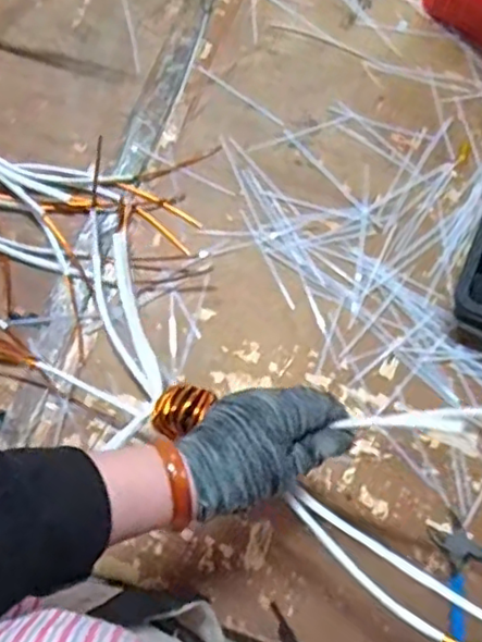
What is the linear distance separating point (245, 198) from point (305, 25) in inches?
8.61

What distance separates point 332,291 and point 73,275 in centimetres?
24.9

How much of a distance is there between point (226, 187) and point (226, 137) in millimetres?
57

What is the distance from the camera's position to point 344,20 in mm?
747

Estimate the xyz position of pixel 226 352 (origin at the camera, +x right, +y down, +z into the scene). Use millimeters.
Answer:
(-15, 29, 643)

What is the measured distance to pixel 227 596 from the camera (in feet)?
1.906

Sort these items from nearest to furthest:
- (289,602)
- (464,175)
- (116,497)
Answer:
(116,497) < (289,602) < (464,175)

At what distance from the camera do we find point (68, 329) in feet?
2.106

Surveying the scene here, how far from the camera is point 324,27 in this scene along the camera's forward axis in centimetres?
74.6

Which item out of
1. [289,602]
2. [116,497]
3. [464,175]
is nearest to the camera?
[116,497]

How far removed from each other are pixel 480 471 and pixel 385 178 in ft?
0.973

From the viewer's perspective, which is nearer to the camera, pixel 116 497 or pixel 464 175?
pixel 116 497

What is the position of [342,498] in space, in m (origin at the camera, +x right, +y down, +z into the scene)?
(0.088, 0.157, 0.604)

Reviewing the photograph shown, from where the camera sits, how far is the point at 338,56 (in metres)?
0.737

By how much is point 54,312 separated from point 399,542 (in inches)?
14.85

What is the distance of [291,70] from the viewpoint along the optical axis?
0.730 m

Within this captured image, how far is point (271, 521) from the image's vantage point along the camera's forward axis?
60.0 centimetres

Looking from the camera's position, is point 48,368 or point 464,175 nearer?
point 48,368

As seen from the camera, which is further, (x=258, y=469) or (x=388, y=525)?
(x=388, y=525)

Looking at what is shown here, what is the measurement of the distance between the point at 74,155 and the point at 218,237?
0.180 m

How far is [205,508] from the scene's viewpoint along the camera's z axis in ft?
1.422

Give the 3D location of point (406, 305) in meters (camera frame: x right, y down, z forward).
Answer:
(0.156, -0.015, 0.652)

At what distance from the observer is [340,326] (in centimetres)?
64.4
